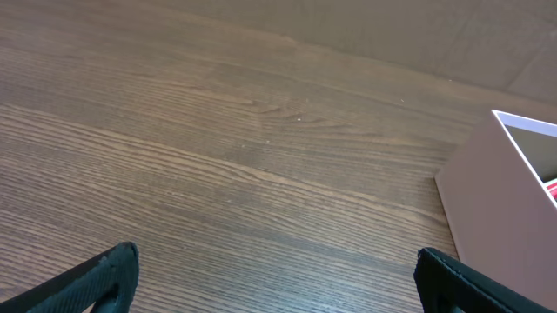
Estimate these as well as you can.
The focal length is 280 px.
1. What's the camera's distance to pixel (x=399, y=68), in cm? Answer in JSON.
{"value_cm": 56.1}
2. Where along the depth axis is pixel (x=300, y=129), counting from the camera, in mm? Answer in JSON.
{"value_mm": 368}
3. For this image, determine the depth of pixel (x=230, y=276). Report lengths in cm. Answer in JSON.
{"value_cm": 22.3}
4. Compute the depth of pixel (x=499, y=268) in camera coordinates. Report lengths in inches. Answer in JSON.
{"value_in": 8.8}
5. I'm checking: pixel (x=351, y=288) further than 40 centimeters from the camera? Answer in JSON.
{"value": false}
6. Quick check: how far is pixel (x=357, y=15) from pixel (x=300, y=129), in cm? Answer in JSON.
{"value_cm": 30.9}
